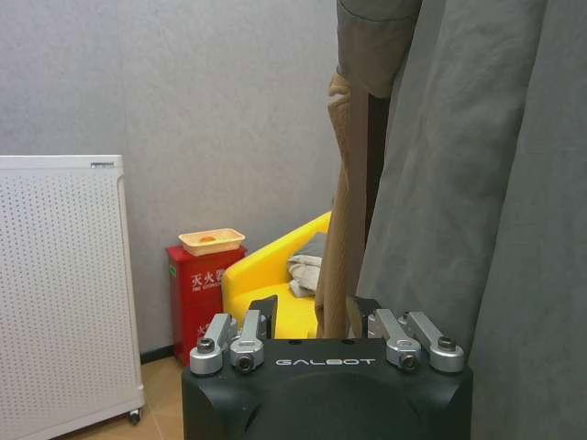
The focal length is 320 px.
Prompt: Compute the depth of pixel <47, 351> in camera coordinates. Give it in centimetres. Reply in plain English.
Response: The distance between the lens and pixel <47, 351> is 103.9 cm.

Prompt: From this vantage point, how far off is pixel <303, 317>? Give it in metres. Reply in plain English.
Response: Pixel <303, 317> is at a depth of 1.161 m.

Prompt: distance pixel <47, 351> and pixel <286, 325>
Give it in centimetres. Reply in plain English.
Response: Going straight from pixel <47, 351> to pixel <286, 325> covers 79.1 cm.

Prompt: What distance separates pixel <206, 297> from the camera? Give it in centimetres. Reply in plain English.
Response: Pixel <206, 297> appears at a camera distance of 142.3 cm.

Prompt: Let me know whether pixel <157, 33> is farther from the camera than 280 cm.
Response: No.

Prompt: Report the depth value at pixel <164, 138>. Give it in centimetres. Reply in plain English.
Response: The estimated depth of pixel <164, 138> from the camera is 137.2 cm.

